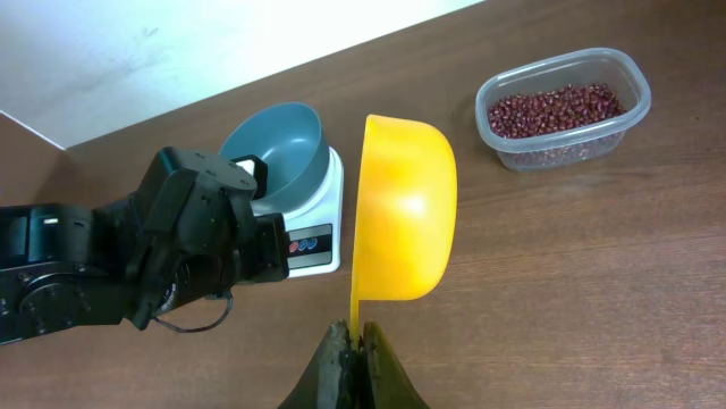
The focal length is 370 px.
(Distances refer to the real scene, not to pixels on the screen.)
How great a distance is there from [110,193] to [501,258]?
80.3 centimetres

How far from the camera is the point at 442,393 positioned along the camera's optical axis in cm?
35.1

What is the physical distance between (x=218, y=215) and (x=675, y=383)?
1.244ft

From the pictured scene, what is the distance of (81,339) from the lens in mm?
584

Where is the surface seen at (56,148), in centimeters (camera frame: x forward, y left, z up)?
(101.2, 84.3, 15.3)

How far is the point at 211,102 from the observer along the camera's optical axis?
32.96 inches

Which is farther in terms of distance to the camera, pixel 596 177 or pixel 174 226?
pixel 596 177

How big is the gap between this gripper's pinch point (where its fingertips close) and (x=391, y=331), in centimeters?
32.6

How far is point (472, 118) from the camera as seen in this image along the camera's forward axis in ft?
1.703

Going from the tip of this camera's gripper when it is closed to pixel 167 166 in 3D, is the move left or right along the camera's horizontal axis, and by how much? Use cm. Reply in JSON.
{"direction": "left", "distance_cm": 12.6}

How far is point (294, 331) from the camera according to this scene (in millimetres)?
447

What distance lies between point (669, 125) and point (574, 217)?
0.153m

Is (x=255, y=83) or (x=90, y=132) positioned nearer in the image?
(x=255, y=83)

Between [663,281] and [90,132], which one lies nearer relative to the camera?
[663,281]

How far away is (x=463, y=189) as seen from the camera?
1.516 ft

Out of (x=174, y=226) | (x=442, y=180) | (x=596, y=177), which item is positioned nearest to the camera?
(x=442, y=180)

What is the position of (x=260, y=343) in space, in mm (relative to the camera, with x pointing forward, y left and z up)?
(455, 123, -174)

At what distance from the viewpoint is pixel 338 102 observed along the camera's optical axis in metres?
0.658

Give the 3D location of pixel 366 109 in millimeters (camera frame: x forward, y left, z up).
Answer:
(617, -12, 157)

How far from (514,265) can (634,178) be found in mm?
158

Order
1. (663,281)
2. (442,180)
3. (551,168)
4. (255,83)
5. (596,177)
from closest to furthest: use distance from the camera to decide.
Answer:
(442,180), (663,281), (596,177), (551,168), (255,83)

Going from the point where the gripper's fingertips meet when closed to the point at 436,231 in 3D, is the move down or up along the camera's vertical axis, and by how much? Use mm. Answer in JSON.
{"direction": "up", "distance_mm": 27}

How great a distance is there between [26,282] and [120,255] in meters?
0.053

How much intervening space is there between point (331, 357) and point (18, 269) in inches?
8.86

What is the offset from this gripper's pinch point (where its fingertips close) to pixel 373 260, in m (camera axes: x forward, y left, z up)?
(0.004, -0.004, 0.020)

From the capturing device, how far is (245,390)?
43.0cm

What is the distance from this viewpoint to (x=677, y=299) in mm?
320
